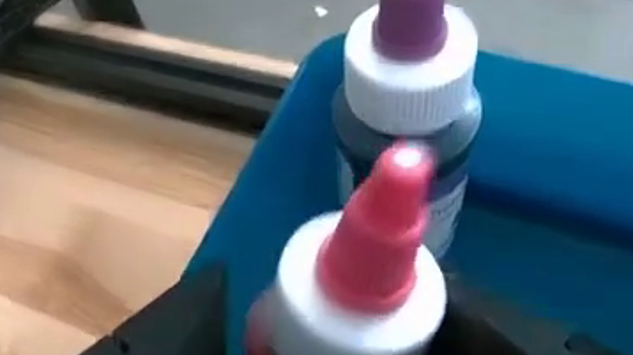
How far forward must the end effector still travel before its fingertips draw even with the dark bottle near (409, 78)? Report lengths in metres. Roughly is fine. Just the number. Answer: 0.02
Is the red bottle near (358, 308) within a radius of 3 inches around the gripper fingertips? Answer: yes
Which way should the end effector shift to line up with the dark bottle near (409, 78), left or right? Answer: right
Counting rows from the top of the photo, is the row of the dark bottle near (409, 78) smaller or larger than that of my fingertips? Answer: smaller
